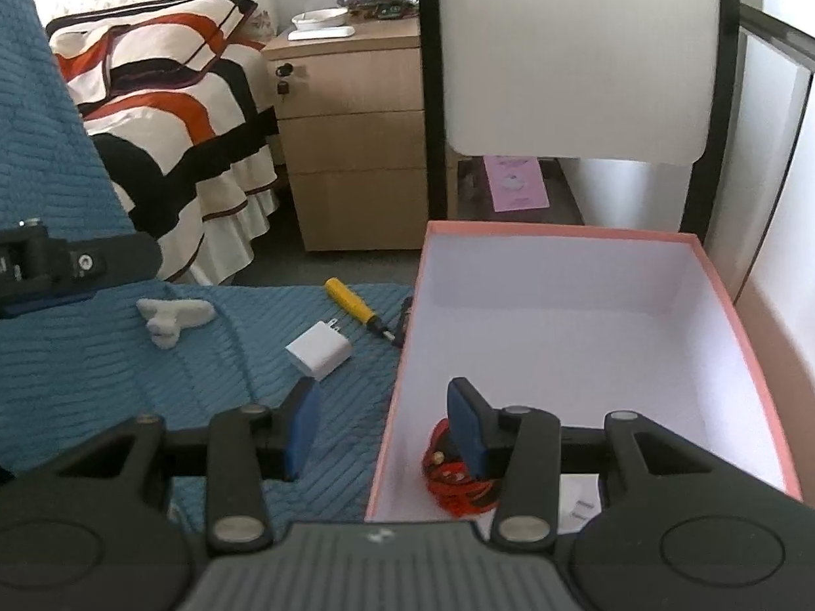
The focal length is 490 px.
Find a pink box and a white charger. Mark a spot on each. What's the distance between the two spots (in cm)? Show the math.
Pink box: at (580, 324), depth: about 52.1 cm
White charger: at (317, 351), depth: about 50.2 cm
Offset across the image: about 29.2 cm
Depth offset = 52.1 - 50.2 = 1.9 cm
Distance = sqrt(offset across the image^2 + depth offset^2) = sqrt(29.2^2 + 1.9^2) = 29.3 cm
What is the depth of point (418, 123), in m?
1.016
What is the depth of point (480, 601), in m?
0.045
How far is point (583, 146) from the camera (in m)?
0.466
